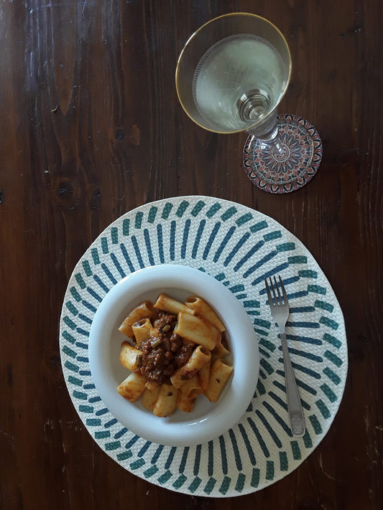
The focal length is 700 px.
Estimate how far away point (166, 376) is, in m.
0.829
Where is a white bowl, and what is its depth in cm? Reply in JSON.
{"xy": [115, 372], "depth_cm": 86.8}
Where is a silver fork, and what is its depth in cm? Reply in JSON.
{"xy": [289, 372], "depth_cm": 84.4}
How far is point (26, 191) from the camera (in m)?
0.976
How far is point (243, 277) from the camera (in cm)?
87.8
